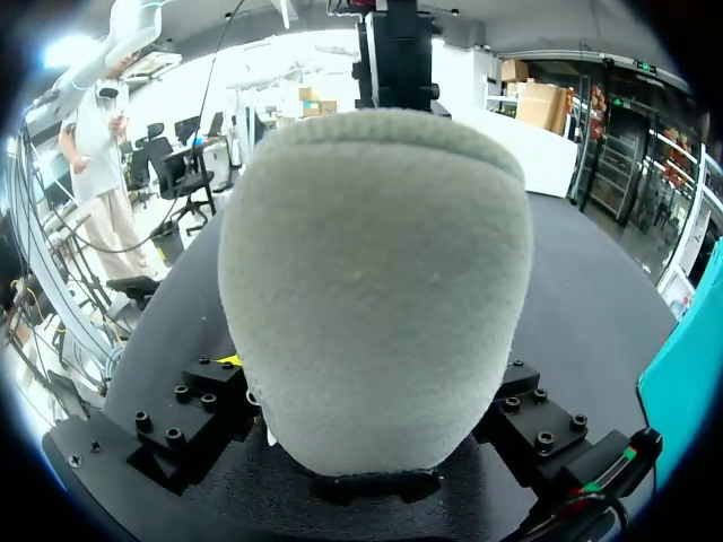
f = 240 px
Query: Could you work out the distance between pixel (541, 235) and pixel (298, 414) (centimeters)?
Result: 33.4
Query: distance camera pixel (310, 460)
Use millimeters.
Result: 59
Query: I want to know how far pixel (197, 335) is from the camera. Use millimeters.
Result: 131
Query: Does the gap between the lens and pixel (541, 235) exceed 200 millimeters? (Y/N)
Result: Y.
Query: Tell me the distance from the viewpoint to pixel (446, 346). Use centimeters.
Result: 4.3
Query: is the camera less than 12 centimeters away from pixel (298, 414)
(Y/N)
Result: Y.
